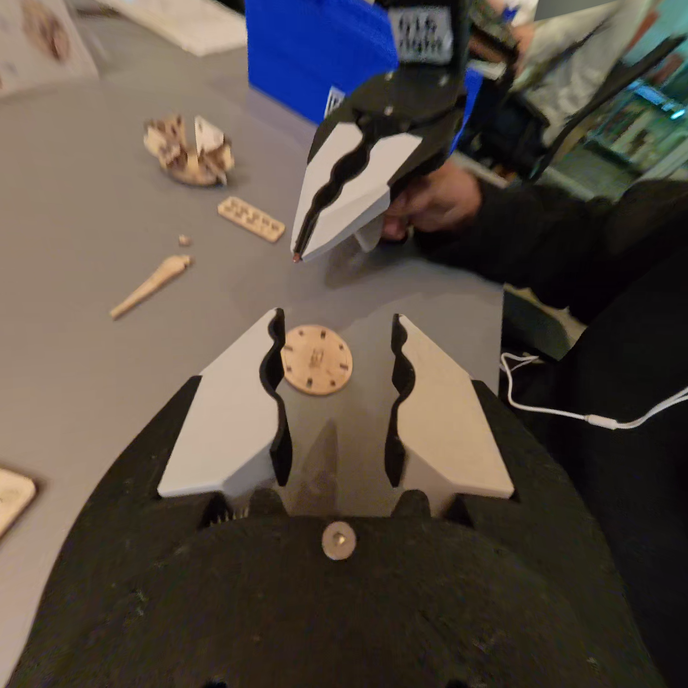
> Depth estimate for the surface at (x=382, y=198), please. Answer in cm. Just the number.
16.9
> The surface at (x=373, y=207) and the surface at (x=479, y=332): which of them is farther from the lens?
surface at (x=479, y=332)
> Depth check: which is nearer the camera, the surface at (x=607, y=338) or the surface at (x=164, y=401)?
surface at (x=164, y=401)
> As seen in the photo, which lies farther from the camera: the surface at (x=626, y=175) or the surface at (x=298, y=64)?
surface at (x=626, y=175)
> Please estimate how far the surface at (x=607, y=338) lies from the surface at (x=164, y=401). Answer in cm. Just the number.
31.2
